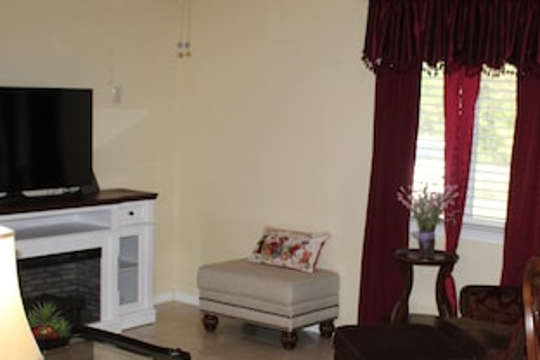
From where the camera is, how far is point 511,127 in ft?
19.5

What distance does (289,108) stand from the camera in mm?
6846

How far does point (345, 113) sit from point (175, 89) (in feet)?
4.87

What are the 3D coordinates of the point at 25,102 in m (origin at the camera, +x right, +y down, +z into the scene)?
(-1.49, -0.47, 6.24)

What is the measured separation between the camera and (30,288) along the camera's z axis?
20.1ft

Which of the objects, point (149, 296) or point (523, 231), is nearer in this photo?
point (523, 231)

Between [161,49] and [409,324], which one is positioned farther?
[161,49]

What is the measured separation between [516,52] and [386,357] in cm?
208

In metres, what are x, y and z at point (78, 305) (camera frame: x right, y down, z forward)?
(-1.21, 0.80, 6.39)

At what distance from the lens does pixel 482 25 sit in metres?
5.75

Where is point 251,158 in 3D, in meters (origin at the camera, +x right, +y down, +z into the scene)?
(-0.13, -0.15, 7.09)

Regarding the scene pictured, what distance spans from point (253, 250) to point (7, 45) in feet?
6.93

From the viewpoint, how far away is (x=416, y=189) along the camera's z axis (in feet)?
20.7

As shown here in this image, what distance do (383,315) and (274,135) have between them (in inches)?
59.8

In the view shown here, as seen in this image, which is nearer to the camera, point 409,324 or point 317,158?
point 409,324

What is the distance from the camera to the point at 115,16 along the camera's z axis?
6910 millimetres

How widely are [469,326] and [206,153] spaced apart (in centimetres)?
286

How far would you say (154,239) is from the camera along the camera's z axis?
24.2 feet

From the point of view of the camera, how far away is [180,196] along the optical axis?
7.54 metres

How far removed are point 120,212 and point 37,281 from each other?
28.8 inches

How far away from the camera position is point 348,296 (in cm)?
661
